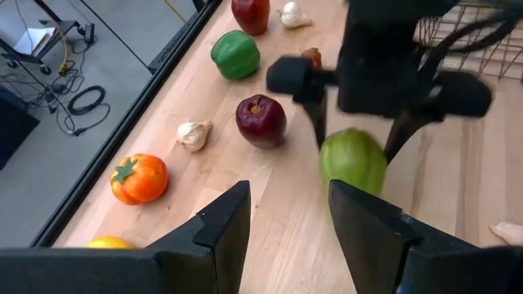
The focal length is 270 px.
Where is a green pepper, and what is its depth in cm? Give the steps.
Location: (234, 52)
Endpoints: (223, 35), (249, 75)
Apparent size = sqrt((249 - 223)^2 + (75 - 35)^2) = 48 px
True size ≈ 8.3 cm
Depth = focal length * true size / apparent size = 270 * 8.3 / 48 = 46.7 cm
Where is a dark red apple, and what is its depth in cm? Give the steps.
Location: (260, 114)
Endpoints: (261, 95), (261, 148)
Apparent size = 148 - 95 = 53 px
True size ≈ 7.6 cm
Depth = focal length * true size / apparent size = 270 * 7.6 / 53 = 38.7 cm
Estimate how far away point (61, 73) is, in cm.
234.3
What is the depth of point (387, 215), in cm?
7.2
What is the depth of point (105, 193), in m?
0.451
